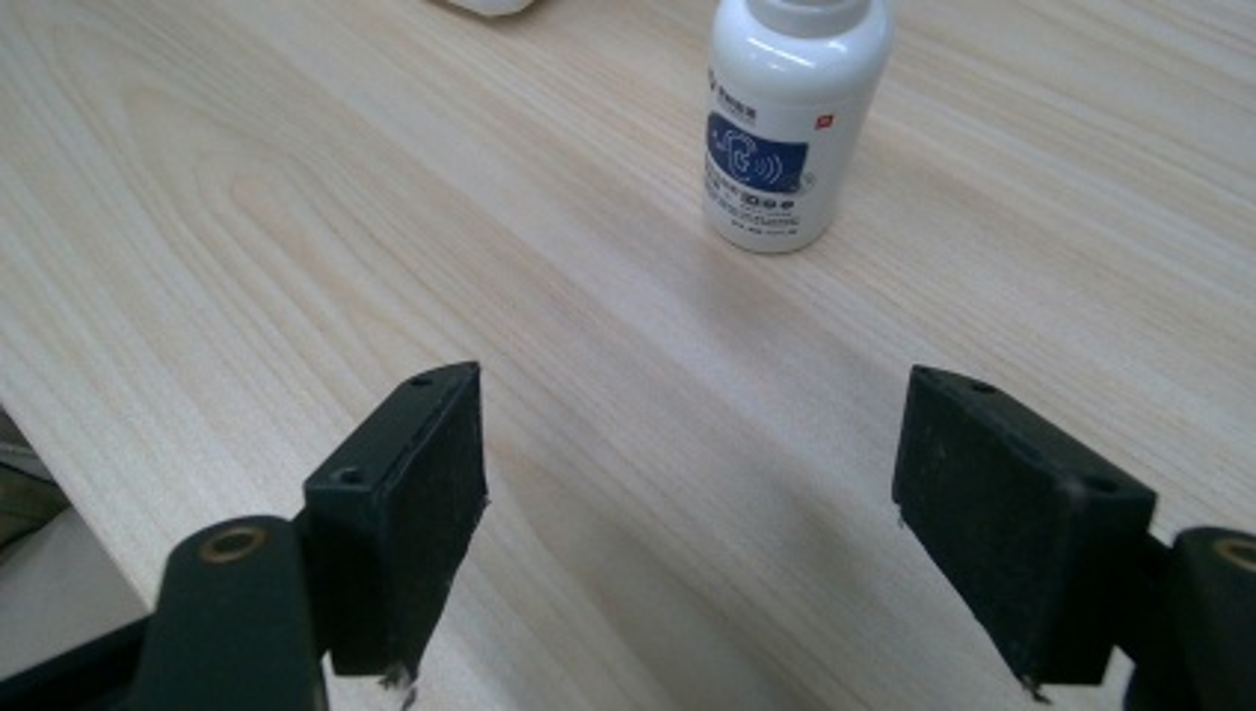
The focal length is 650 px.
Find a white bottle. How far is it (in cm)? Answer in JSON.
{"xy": [801, 51], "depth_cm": 10.2}
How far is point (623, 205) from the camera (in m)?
0.155
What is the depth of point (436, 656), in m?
0.116
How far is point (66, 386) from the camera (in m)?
0.143
